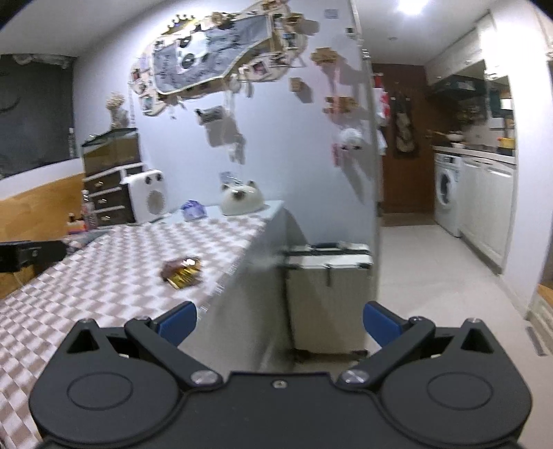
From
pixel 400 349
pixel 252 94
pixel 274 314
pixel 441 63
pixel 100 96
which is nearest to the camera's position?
pixel 400 349

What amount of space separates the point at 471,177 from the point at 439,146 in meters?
0.806

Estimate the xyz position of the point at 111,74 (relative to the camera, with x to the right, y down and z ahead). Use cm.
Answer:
(-104.4, -101.7, 106.6)

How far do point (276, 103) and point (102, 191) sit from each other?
98.1 cm

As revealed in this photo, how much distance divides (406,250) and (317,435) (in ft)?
8.154

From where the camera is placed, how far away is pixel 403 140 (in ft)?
9.085

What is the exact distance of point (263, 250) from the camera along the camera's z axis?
0.798 m

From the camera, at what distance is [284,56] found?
924mm

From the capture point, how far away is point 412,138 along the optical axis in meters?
2.737

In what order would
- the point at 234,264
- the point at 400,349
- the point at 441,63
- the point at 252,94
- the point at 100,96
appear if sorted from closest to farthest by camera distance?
1. the point at 400,349
2. the point at 234,264
3. the point at 252,94
4. the point at 100,96
5. the point at 441,63

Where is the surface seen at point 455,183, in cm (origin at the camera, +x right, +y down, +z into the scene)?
(176.9, -57.8, 216.0)

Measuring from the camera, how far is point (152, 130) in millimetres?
1167

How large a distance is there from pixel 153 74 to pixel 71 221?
1.014m

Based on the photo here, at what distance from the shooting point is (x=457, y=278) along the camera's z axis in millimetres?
1628

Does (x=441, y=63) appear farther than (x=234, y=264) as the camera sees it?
Yes

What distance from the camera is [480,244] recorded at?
175.1cm

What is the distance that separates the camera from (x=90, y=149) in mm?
1053

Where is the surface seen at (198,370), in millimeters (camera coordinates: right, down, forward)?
(-22, 34, 58)

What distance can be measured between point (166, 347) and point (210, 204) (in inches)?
49.24

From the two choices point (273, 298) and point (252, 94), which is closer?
point (273, 298)

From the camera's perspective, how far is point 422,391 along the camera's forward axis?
0.149 feet

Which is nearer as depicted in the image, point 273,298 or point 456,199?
point 273,298

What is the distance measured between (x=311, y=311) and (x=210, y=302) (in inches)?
28.09
